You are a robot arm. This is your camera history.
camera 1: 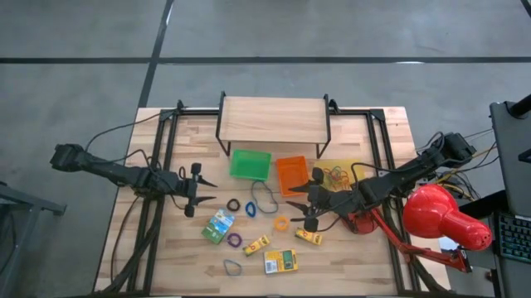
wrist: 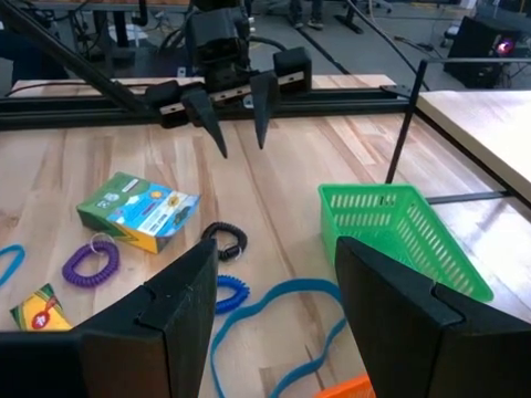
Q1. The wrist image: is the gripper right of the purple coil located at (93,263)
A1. Yep

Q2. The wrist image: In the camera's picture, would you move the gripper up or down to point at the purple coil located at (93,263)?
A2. down

